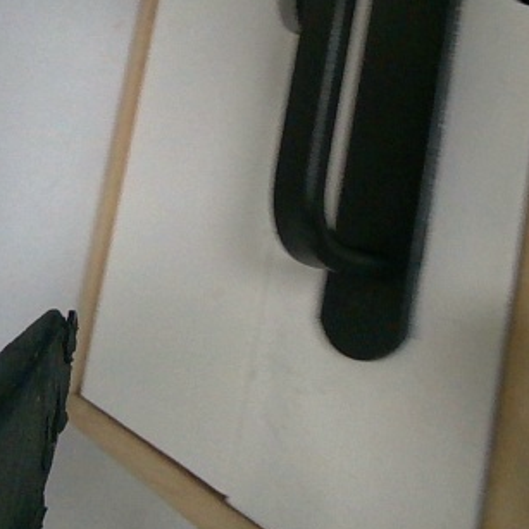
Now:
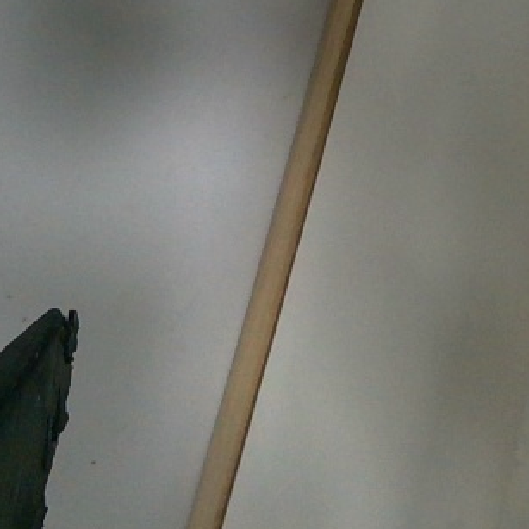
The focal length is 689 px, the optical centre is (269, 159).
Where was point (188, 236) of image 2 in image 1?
[43, 147]
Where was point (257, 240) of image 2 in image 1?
[102, 149]
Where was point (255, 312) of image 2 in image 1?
[101, 201]
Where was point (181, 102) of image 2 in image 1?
[26, 43]
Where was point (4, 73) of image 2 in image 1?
out of view
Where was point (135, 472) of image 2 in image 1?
[18, 331]
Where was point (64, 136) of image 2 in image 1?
out of view
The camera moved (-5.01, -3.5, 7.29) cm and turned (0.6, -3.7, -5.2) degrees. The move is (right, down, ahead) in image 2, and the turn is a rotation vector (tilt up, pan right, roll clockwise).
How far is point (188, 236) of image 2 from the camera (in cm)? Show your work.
In image 1: (43, 147)
Lens distortion: small
With the camera's turn undone = (43, 147) rotated by (-0.6, 3.7, 5.2) degrees = (93, 136)
Shift in y = 136 - 236 = -100 px
Pixels from centre = 136 - 159 = -23 px
Depth = (focal length * move down - pixels from centre * move ahead) / shift = (689 * (-3.5) - (-23) * 7.29) / (-100) = (-2411.5 - (-167.67)) / (-100) = -2243.83 / (-100) = 22.4 cm
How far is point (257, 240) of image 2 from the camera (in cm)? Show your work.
In image 1: (102, 149)
Lens distortion: small
With the camera's turn undone = (102, 149) rotated by (-0.6, 3.7, 5.2) degrees = (150, 143)
Shift in x = 150 - 257 = -107 px
Pixels from centre = 150 - 269 = -119 px
Depth = (focal length * move right - pixels from centre * move ahead) / shift = (689 * (-5.01) - (-119) * 7.29) / (-107) = (-3451.89 - (-867.51)) / (-107) = -2584.38 / (-107) = 24.2 cm
